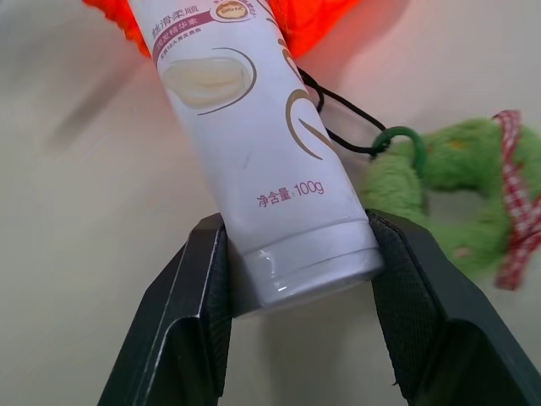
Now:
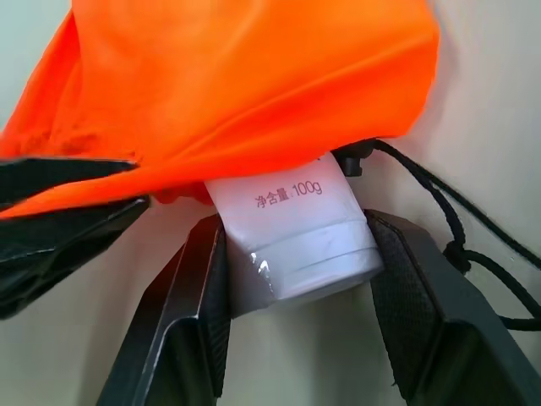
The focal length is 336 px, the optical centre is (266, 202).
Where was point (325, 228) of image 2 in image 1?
moved
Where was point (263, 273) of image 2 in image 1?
moved
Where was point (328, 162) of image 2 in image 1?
moved
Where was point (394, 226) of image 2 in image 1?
on the gripper
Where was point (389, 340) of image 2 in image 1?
on the gripper
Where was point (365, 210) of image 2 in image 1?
on the gripper
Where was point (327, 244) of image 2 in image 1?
moved
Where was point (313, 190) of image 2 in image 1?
moved
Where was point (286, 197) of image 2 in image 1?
moved
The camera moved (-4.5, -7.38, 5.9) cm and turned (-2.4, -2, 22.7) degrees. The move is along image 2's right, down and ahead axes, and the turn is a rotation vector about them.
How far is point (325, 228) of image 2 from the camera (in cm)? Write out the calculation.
Same point in image 1: it moved, so can't triangulate
Estimated depth ~ 7.8 cm
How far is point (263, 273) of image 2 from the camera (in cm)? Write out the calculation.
Same point in image 1: it moved, so can't triangulate
Estimated depth ~ 7.6 cm
